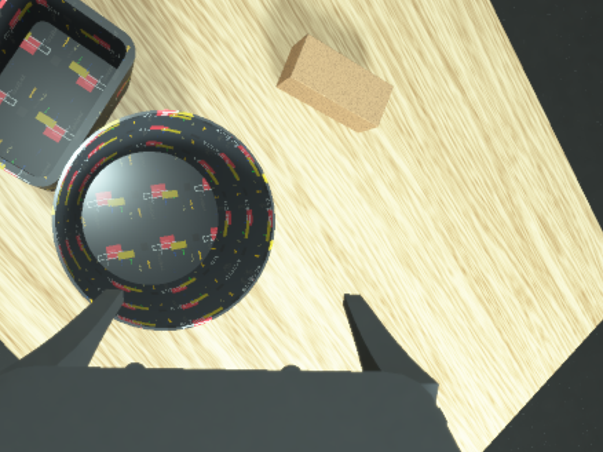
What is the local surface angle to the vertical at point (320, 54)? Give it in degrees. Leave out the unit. 90
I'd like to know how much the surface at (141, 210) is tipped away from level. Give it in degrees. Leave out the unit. 0
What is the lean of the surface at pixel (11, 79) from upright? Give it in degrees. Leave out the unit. 90
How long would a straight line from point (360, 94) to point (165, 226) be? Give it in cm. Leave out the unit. 28.7
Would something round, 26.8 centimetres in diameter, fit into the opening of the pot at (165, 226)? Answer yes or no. no
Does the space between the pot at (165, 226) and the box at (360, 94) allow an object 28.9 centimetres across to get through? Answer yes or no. no
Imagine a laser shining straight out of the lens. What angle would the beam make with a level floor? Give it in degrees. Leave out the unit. 66
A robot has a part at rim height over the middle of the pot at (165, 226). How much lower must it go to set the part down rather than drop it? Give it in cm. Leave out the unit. 15.6
